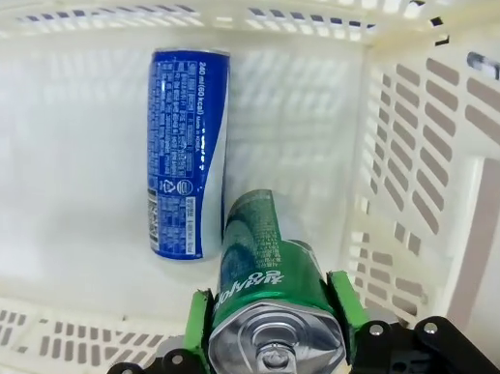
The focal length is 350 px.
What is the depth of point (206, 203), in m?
0.208
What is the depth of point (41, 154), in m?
0.240
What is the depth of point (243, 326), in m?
0.105
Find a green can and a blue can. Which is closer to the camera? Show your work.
Green can: pixel (270, 280), depth ≈ 11.7 cm
Blue can: pixel (186, 150), depth ≈ 20.0 cm
Compare the depths: 11.7 < 20.0
Closer: green can
